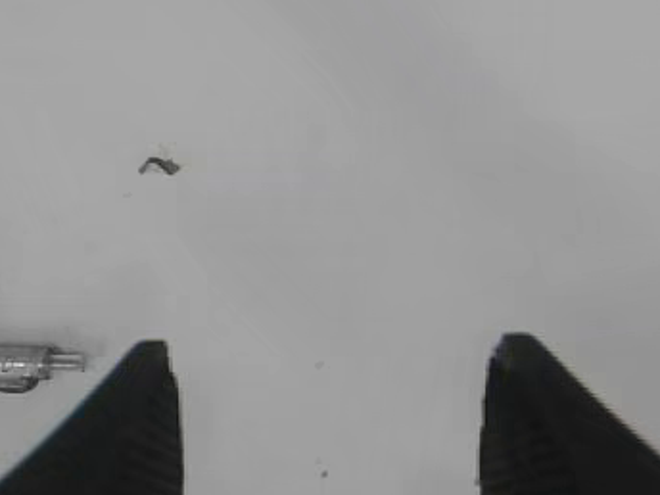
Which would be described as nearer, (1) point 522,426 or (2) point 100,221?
(1) point 522,426

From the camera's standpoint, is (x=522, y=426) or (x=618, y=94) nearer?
(x=522, y=426)

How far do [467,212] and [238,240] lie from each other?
0.260ft

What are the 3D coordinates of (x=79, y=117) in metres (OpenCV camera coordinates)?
(-0.085, -0.044, 0.318)

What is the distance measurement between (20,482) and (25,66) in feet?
0.83

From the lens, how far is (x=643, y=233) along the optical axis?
0.33m

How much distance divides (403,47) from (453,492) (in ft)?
0.51

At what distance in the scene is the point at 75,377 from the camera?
33.1 cm

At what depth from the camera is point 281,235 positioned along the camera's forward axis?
0.32 meters

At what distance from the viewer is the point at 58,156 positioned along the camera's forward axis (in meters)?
0.32

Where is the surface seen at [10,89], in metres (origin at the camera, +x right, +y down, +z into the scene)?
(-0.108, -0.054, 0.316)

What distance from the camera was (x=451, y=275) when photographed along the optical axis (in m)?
0.33

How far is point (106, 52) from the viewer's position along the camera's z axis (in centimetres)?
31.5

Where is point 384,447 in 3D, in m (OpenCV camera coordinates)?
(0.019, 0.069, 0.335)

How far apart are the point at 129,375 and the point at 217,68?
221 millimetres

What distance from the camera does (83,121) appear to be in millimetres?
318

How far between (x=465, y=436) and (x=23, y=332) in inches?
6.16

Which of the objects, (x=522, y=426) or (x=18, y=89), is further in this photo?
(x=18, y=89)

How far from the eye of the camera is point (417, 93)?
0.32 meters

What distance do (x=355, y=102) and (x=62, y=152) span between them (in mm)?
101

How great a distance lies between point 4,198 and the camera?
1.055 ft
